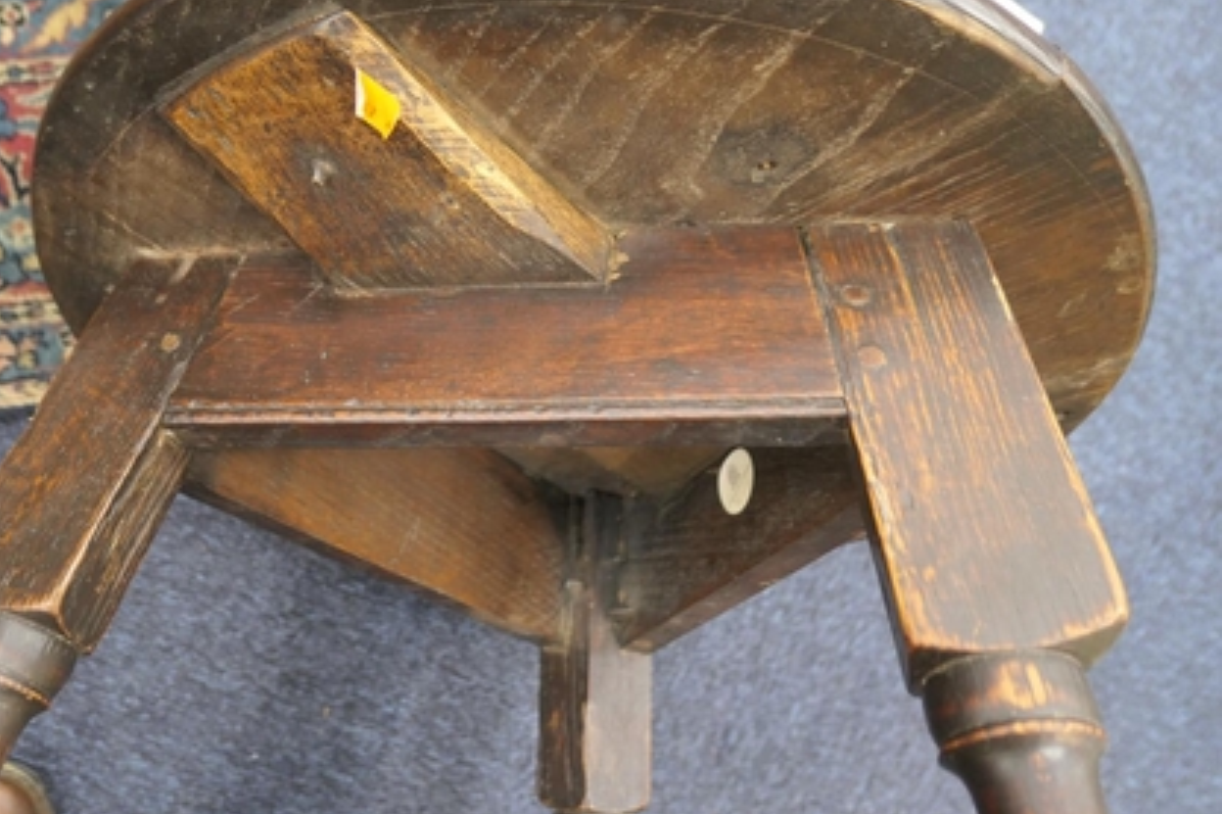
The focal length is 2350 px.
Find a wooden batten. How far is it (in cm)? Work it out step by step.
Pixel: (383, 168)
Opposite edges: (195, 86), (606, 274)
Apparent size = √((606 - 195)² + (274 - 86)²) = 452 px
True size ≈ 16.1 cm
Depth = focal length × true size / apparent size = 2350 × 16.1 / 452 = 83.7 cm
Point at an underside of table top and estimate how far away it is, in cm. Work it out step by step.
Pixel: (600, 110)
Opposite edges: (71, 74), (1129, 154)
Apparent size = √((1129 - 71)² + (154 - 74)²) = 1061 px
True size ≈ 36.6 cm
Depth = focal length × true size / apparent size = 2350 × 36.6 / 1061 = 81.1 cm
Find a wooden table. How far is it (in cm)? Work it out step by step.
Pixel: (574, 312)
Opposite edges: (63, 304), (1138, 321)
Apparent size = √((1138 - 63)² + (321 - 304)²) = 1075 px
True size ≈ 38.5 cm
Depth = focal length × true size / apparent size = 2350 × 38.5 / 1075 = 84.2 cm
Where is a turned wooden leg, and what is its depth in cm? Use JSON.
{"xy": [973, 521], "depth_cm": 77.8}
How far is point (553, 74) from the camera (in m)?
0.81
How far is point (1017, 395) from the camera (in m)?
0.81
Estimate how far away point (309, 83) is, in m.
0.81
